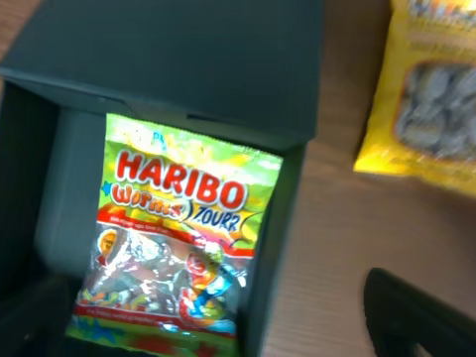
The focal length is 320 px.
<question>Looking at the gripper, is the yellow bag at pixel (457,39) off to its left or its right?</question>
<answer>Going by the photo, right.</answer>
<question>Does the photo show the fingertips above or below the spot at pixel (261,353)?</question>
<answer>The fingertips appear above the spot at pixel (261,353) in the photo.</answer>
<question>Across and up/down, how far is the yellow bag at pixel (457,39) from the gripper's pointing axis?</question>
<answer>Shift 0.191 metres to the right and 0.066 metres up.</answer>
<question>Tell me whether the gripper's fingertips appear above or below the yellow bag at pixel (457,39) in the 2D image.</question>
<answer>In the 2D image, the gripper's fingertips are below the yellow bag at pixel (457,39).</answer>
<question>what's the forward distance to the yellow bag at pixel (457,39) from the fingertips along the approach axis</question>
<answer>Approximately 0.201 metres.</answer>
